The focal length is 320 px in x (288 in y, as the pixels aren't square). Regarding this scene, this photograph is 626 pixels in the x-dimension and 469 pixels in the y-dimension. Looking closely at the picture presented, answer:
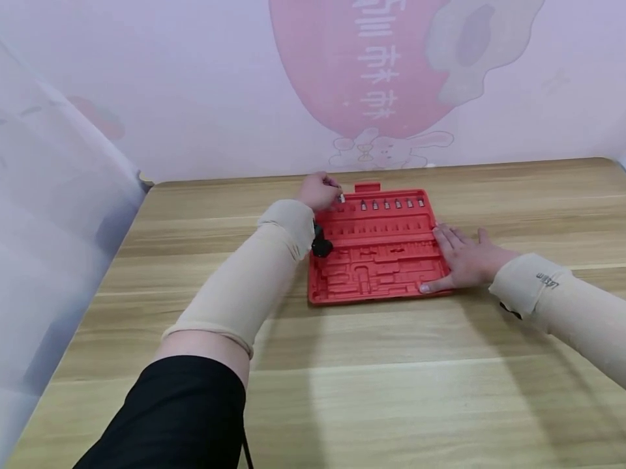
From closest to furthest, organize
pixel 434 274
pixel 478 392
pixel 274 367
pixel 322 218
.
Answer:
pixel 478 392
pixel 274 367
pixel 434 274
pixel 322 218

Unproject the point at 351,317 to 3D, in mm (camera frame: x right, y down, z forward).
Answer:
(59, 141, 476)

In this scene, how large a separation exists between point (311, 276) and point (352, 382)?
18.2 cm

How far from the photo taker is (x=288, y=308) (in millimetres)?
503

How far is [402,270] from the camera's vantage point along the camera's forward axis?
1.661ft

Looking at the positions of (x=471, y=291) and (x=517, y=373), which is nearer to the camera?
(x=517, y=373)

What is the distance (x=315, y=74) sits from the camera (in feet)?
1.557

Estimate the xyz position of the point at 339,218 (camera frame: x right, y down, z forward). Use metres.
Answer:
(0.049, -0.034, 0.589)

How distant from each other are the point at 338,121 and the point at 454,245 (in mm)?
310

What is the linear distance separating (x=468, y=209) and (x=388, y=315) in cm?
27.2

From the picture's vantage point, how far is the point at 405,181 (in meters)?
0.640

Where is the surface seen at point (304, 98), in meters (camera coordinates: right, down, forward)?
(-0.013, -0.242, 0.512)

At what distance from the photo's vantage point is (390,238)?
543mm

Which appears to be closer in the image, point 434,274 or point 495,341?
point 495,341

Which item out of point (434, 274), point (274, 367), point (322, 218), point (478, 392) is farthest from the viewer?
point (322, 218)

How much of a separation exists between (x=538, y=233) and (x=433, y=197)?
197mm

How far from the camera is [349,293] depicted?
0.487m

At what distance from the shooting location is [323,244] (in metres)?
0.488

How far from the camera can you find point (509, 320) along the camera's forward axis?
433 mm

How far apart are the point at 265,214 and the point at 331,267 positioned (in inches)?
5.95

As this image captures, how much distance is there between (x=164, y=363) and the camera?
0.886 feet

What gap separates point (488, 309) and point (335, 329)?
9.22 inches
